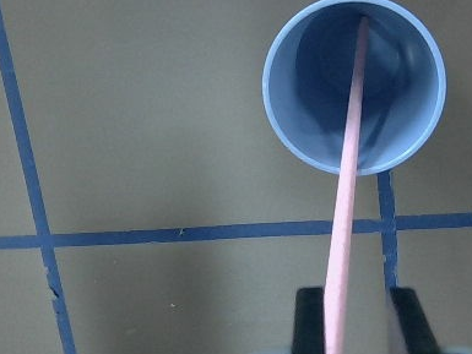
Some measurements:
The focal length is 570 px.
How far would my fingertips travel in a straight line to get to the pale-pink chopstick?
about 1.1 centimeters
